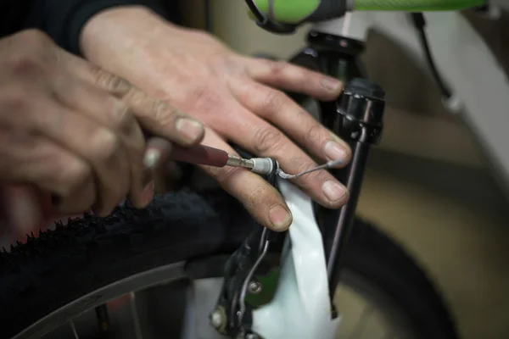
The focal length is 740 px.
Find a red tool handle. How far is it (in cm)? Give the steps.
Position in the image: (188, 152)
Edges: (148, 146), (227, 160)
Span in the image = sqrt((227 - 148)^2 + (160 - 146)^2) = 80 px
Physical span ≈ 5.0 cm
Depth = focal length * physical span / span in the image = 740 * 5.0 / 80 = 46.2 cm
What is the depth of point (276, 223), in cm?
50.5
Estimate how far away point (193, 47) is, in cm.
64.6
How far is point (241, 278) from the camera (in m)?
0.53
